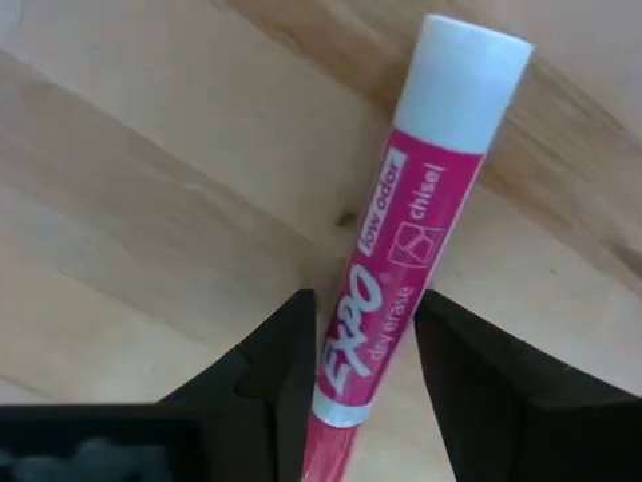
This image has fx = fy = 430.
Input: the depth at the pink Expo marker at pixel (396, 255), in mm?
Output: 82 mm from the camera.
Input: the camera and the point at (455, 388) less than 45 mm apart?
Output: Nope.
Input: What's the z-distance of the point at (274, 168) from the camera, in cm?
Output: It's roughly 9 cm from the lens.
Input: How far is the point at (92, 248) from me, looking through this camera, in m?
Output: Approximately 0.10 m.
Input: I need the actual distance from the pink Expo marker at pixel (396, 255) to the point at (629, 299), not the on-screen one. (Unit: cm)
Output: Roughly 7 cm in a straight line.
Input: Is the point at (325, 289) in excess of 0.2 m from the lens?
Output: Nope.
